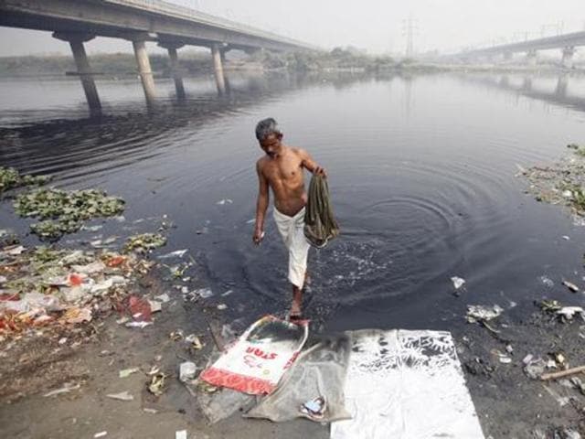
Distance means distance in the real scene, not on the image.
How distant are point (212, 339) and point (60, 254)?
4.25 m

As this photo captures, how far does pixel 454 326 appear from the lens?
5184 millimetres

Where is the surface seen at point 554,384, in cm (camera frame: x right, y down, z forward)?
(295, 186, 413)

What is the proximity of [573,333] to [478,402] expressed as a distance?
2.02 meters

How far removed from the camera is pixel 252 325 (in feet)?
17.0

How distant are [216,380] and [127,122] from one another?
22052 millimetres

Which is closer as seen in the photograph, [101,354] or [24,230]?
[101,354]

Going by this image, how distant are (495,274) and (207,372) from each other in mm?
5052

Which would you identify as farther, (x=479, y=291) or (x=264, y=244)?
(x=264, y=244)

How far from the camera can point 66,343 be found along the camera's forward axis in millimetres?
5039

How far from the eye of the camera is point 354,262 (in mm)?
6906

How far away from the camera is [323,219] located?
205 inches

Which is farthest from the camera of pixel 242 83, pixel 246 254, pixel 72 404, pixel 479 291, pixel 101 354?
pixel 242 83

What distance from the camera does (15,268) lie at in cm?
678

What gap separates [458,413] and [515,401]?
0.75 meters

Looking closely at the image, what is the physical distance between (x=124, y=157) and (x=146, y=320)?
11.2 m

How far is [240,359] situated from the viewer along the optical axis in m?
4.61

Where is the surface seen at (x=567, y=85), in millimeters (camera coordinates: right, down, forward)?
(31535, -15374, 42125)

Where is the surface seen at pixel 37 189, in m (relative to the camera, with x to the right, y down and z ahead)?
(-7.84, -0.91, 11.26)

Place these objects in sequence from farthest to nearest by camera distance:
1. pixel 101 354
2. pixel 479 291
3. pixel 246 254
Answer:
pixel 246 254 > pixel 479 291 > pixel 101 354

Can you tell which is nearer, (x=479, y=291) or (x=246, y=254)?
(x=479, y=291)

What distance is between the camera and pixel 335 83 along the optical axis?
46.8m

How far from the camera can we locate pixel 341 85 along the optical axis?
4366 centimetres
